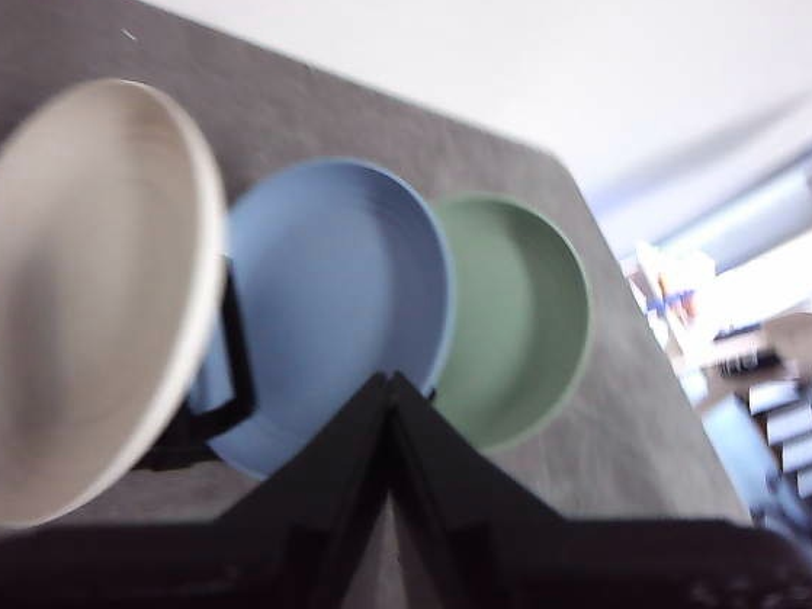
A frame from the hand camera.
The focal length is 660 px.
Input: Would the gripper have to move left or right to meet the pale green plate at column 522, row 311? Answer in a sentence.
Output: The pale green plate at column 522, row 311 is positioned to the gripper's right.
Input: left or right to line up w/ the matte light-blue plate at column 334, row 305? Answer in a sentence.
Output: Compared with the jaws, the matte light-blue plate at column 334, row 305 is off to the left.
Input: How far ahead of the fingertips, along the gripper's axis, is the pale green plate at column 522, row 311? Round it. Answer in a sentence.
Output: Along where the gripper points, the separation between its tips and the pale green plate at column 522, row 311 is 33 cm.
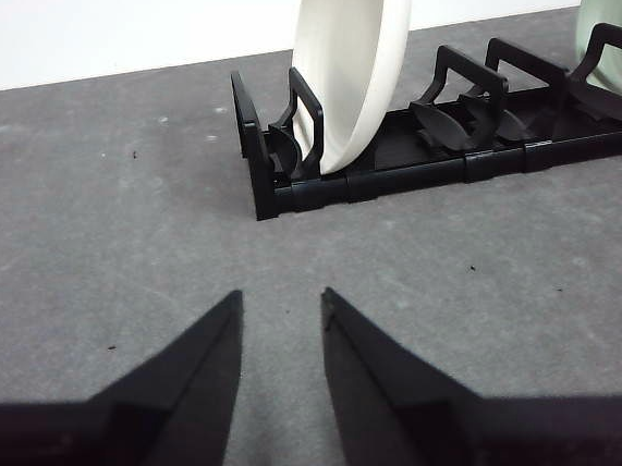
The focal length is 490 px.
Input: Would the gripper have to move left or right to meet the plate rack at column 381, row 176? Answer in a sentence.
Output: The plate rack at column 381, row 176 is positioned to the gripper's right.
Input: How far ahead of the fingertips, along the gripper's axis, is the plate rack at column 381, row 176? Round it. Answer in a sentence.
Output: Along where the gripper points, the separation between its tips and the plate rack at column 381, row 176 is 24 cm.
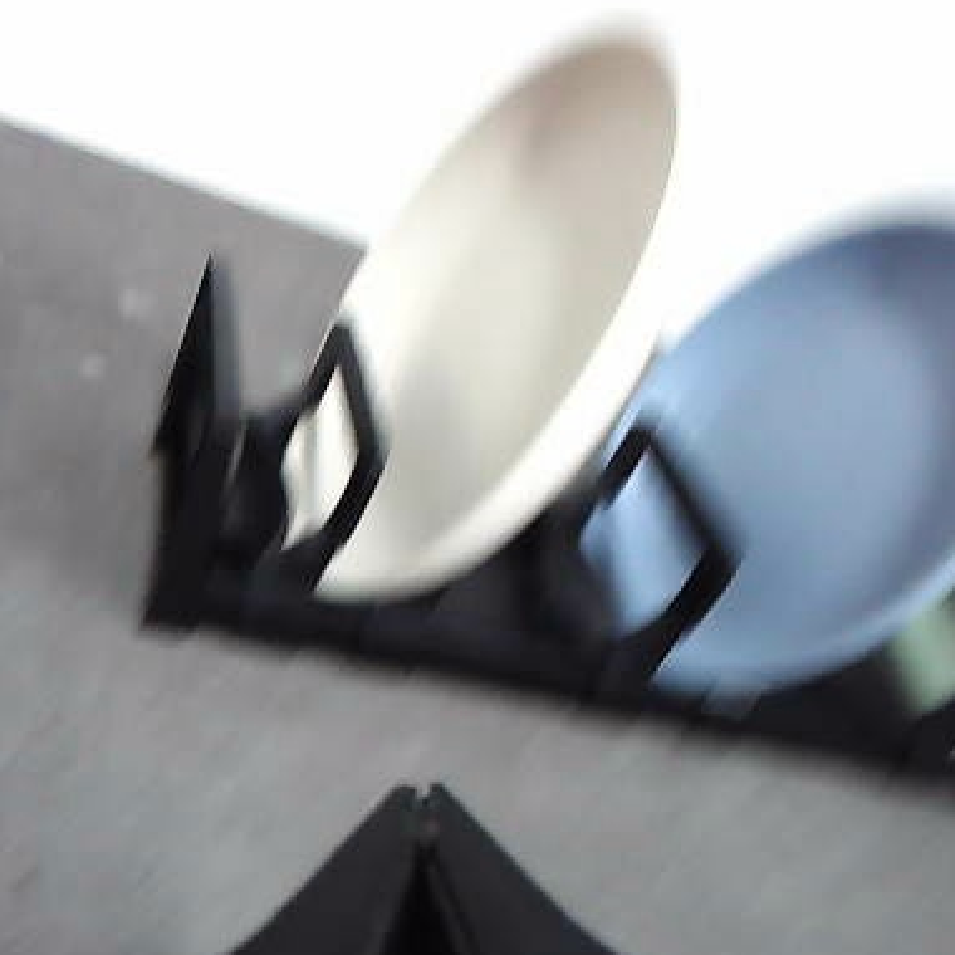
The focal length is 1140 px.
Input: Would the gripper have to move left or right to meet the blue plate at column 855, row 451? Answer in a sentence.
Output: The blue plate at column 855, row 451 is positioned to the gripper's right.
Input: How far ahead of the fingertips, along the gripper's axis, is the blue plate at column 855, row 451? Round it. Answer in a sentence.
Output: Along where the gripper points, the separation between its tips and the blue plate at column 855, row 451 is 33 cm.
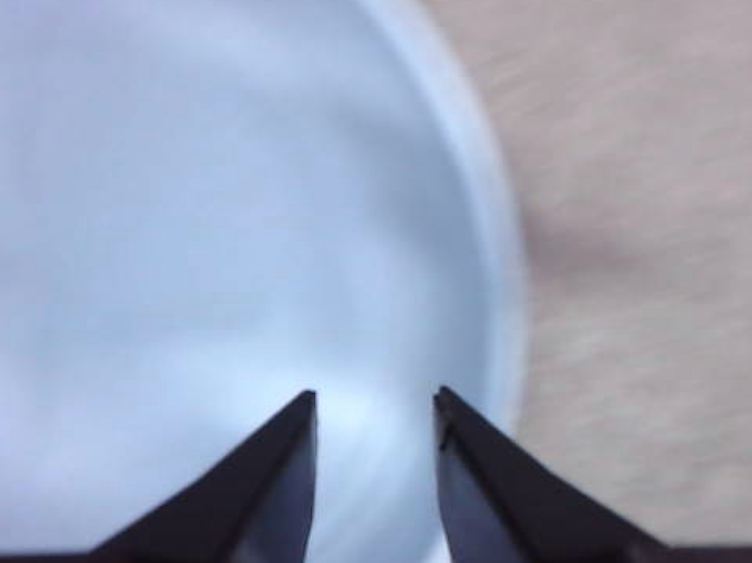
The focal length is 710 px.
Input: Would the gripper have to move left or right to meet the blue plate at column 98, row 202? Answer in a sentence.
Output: The blue plate at column 98, row 202 is positioned to the gripper's left.
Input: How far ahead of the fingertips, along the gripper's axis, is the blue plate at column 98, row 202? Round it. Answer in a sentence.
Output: Along where the gripper points, the separation between its tips and the blue plate at column 98, row 202 is 5 cm.
